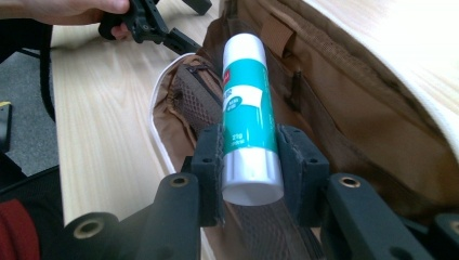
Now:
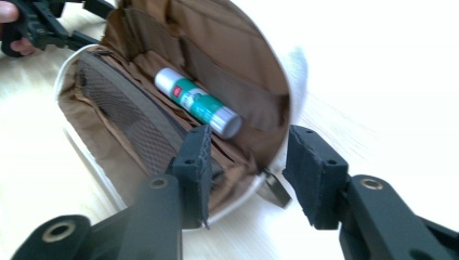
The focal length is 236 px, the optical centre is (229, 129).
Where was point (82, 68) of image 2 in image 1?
[183, 79]
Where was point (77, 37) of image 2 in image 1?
[174, 35]
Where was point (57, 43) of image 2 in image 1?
[156, 40]
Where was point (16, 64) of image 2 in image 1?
[109, 47]
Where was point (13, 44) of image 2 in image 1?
[113, 30]
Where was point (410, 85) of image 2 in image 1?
out of view
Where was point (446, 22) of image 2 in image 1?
out of view
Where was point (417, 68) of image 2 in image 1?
out of view
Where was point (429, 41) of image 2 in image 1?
out of view
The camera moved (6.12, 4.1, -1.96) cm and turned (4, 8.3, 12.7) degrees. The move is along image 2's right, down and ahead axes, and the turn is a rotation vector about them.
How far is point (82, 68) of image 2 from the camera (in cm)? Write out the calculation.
Match in image 1: (183, 79)
Lens distortion: small
Corrected for the turn = (183, 79) rotated by (-4, -8.3, -12.7) degrees = (139, 110)
Shift in x = 139 - 82 = 57 px
Pixels from centre = 139 - 229 = -90 px
Depth = (focal length * move right - pixels from centre * move ahead) / shift = (236 * 6.12 - (-90) * (-1.96)) / 57 = (1444.32 - 176.4) / 57 = 1267.92 / 57 = 22.2 cm
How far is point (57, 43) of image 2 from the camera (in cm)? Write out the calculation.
Match in image 1: (156, 40)
Lens distortion: small
Corrected for the turn = (156, 40) rotated by (-4, -8.3, -12.7) degrees = (102, 76)
Shift in x = 102 - 57 = 45 px
Pixels from centre = 102 - 229 = -127 px
Depth = (focal length * move right - pixels from centre * move ahead) / shift = (236 * 6.12 - (-127) * (-1.96)) / 45 = (1444.32 - 248.92) / 45 = 1195.4 / 45 = 26.6 cm
